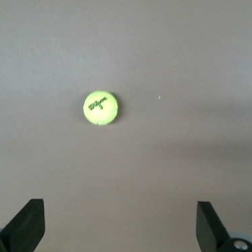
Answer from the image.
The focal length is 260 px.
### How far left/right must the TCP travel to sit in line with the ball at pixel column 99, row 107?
Should be 0.062 m left.

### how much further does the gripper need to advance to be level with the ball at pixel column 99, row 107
Something like 0.343 m.

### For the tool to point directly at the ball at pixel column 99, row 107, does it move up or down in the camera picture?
Shift up.

